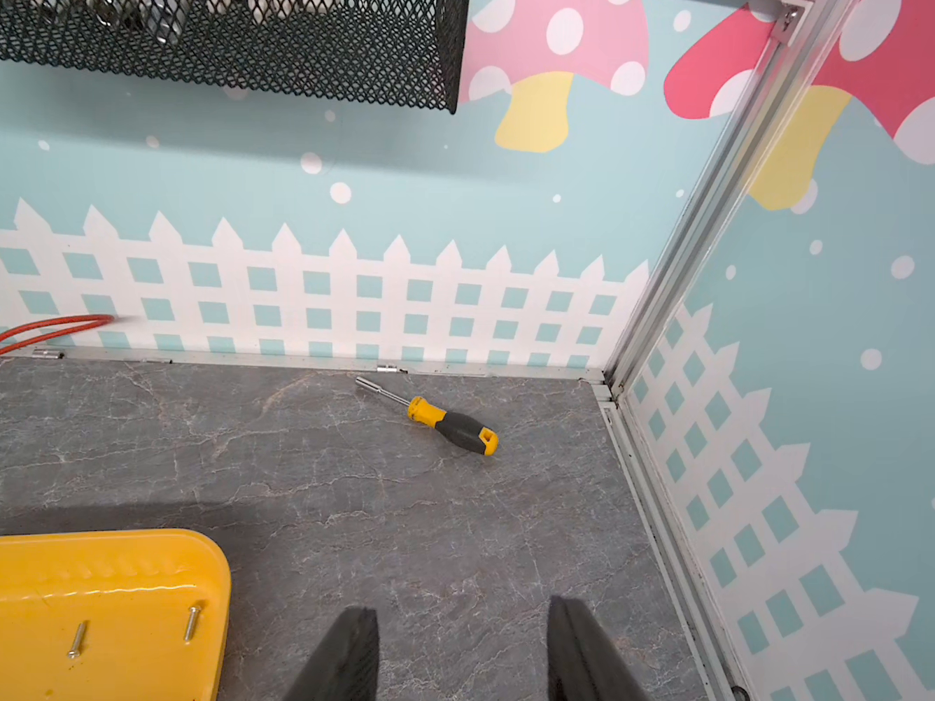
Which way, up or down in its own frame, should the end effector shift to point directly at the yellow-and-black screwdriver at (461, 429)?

Down.

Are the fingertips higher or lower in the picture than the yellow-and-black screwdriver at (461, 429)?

Lower.

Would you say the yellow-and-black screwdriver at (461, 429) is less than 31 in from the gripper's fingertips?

Yes.

